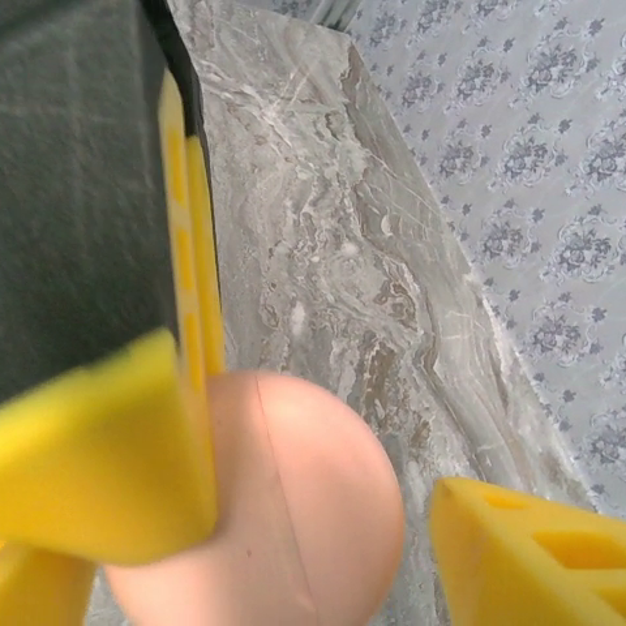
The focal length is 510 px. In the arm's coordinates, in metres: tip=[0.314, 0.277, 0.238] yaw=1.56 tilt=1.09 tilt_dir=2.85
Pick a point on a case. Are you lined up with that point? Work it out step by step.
Case: at (288, 521)
Spot straight below the gripper: (264, 506)
Gap right in the picture ≈ -0.005 m, after correcting for the viewing angle (in raw pixels, the point is right of the landing spot)
Gap up in the picture ≈ -0.006 m
Picture right, in the arm's axes = (cos(yaw), sin(yaw)) = (cos(1.56), sin(1.56)) = (0.011, 1.000)
Picture up, in the arm's axes = (-sin(yaw), cos(yaw)) = (-1.000, 0.011)
Move = gap right · picture right + gap up · picture up = -0.005 · (0.011, 1.000) + (-0.006) · (-1.000, 0.011) = (0.006, -0.005) m
Goal = tip + move = (0.314, 0.277) + (0.006, -0.005) = (0.320, 0.272) m
Distance to move = √(0.006² + (-0.005)²) = 0.008 m
Lined up (within 0.02 m)? 0.008 < 0.02, so yes
